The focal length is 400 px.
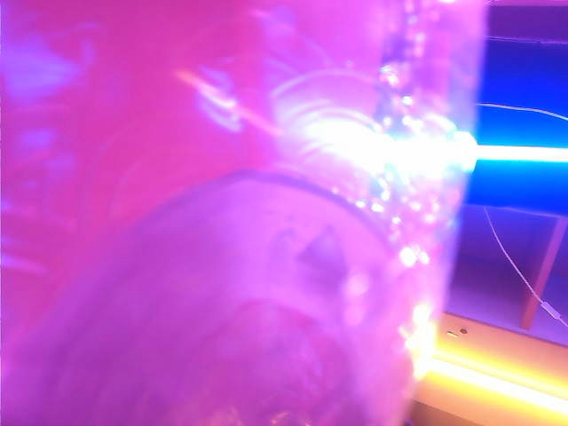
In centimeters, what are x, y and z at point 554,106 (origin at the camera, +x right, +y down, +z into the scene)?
(61.3, -24.2, 93.6)

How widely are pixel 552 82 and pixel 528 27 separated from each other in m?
0.141

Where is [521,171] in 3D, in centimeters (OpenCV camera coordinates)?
(55.0, -9.5, 96.0)

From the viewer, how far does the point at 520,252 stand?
1.281 meters

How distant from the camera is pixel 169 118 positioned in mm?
307

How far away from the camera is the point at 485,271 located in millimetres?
1317

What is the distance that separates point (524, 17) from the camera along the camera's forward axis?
94.1 centimetres

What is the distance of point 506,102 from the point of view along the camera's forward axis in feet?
3.174

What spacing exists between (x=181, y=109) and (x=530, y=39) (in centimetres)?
94.4

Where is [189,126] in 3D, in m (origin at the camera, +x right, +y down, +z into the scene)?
(-0.078, -0.067, 0.316)

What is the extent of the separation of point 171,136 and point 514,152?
0.898 metres

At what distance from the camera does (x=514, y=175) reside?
0.966 m

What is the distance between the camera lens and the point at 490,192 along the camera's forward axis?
0.995m

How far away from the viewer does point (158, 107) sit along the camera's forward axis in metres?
0.303

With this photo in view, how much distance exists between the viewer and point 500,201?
0.992 metres
